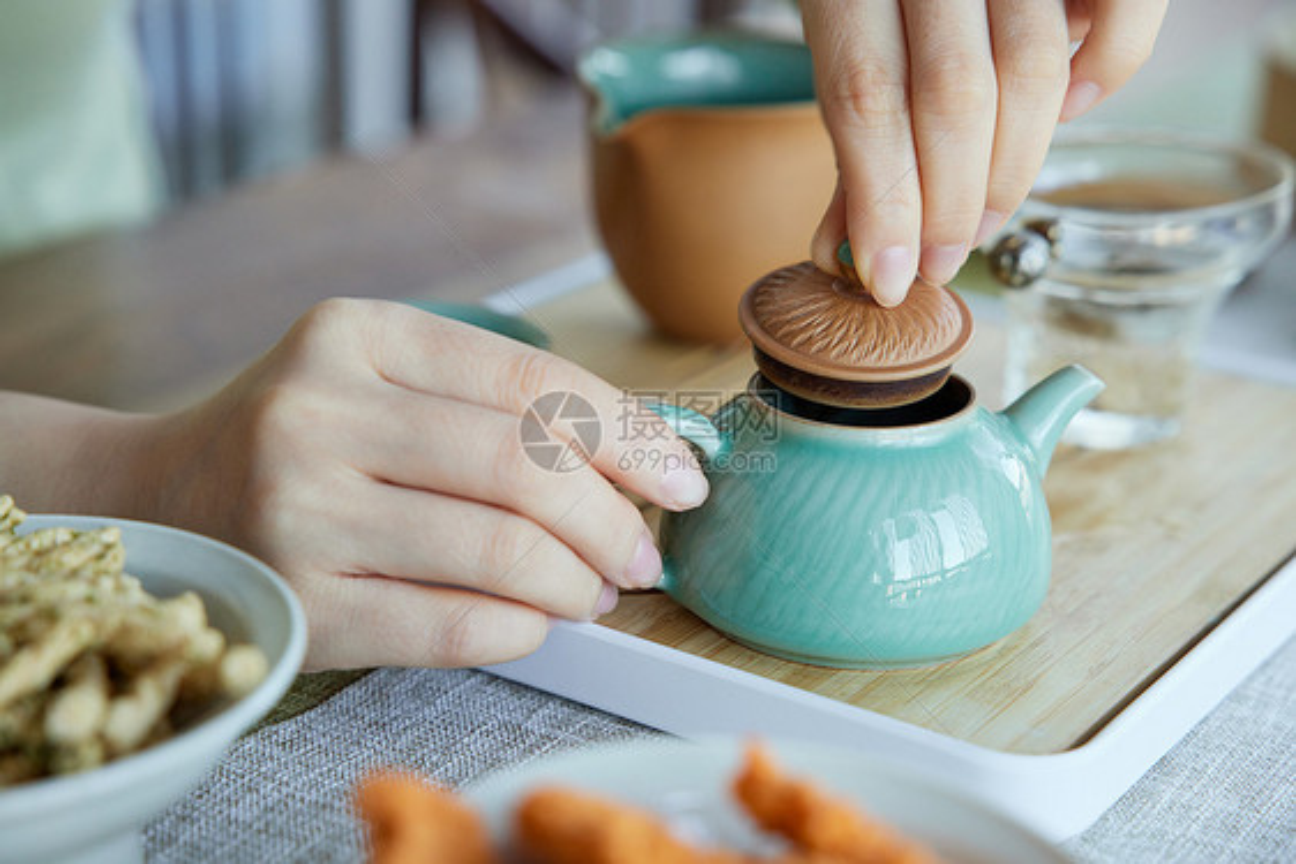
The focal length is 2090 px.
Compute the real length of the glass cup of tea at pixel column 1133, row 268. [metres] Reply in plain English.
The actual length of the glass cup of tea at pixel column 1133, row 268 is close to 0.106 m.
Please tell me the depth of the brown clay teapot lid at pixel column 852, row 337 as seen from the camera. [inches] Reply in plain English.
Relative to the camera, the brown clay teapot lid at pixel column 852, row 337 sits at a depth of 20.4 in.
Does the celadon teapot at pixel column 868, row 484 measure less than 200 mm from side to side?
yes
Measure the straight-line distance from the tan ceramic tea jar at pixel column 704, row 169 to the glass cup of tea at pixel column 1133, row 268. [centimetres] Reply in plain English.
The straight-line distance between the tan ceramic tea jar at pixel column 704, row 169 and the glass cup of tea at pixel column 1133, row 268 is 14.4 cm.
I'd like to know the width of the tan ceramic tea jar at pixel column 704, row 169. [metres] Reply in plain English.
The tan ceramic tea jar at pixel column 704, row 169 is approximately 0.103 m in width.
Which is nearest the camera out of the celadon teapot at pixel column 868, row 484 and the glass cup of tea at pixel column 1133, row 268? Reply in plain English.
Between the celadon teapot at pixel column 868, row 484 and the glass cup of tea at pixel column 1133, row 268, the one that comes first in depth is the celadon teapot.
